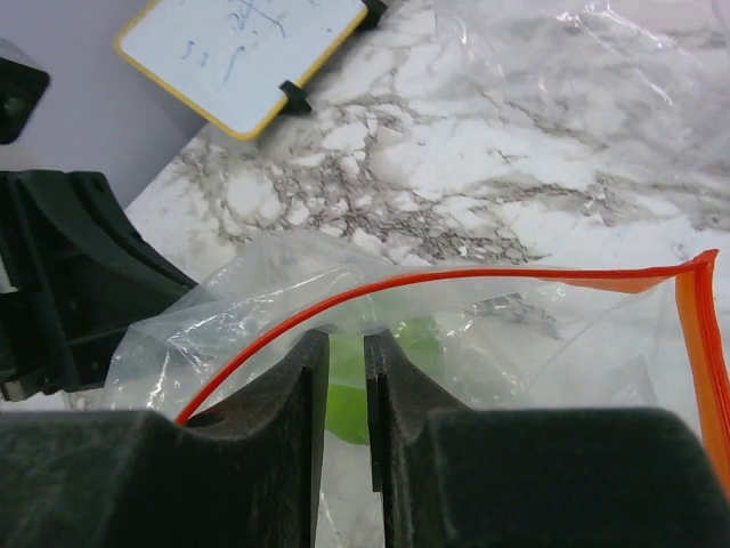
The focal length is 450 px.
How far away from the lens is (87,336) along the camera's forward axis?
0.203m

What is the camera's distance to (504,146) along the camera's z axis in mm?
350

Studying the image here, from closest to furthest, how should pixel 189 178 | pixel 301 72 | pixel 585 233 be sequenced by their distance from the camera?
pixel 585 233
pixel 301 72
pixel 189 178

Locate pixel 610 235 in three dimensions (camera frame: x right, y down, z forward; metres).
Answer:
(0.150, -0.025, 0.274)

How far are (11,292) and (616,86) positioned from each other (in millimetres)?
395

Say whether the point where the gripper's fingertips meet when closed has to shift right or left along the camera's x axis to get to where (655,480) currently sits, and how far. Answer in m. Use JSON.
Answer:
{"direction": "right", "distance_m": 0.027}

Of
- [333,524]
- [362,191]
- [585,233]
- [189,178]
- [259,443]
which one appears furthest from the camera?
[189,178]

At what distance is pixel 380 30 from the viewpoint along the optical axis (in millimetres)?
532

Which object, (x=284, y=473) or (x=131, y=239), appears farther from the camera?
(x=131, y=239)

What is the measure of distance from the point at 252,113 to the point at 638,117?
367 millimetres

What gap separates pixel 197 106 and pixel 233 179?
87 millimetres

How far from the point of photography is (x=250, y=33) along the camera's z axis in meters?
0.511

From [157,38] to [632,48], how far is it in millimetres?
485

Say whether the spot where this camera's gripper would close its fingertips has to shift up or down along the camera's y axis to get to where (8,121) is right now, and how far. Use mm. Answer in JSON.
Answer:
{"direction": "up", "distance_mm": 89}

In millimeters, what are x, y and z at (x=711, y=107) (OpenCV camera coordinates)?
(223, -109, 288)

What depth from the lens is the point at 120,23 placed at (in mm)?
530

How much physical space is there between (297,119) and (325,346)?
0.436m

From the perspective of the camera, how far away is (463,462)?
32 mm

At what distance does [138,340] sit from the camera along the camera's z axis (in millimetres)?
210

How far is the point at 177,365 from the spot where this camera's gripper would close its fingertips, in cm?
10.2

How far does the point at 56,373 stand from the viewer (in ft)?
0.663

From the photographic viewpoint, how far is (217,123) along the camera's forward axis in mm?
487

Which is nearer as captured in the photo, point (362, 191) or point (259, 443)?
point (259, 443)

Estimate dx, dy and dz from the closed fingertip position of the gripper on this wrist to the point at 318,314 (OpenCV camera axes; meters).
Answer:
(-0.015, -0.001, 0.055)

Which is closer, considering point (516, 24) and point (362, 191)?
point (362, 191)

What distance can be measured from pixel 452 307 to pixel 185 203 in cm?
37.4

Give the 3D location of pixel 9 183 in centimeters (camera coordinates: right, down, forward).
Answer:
(-15.1, -3.9, 18.8)
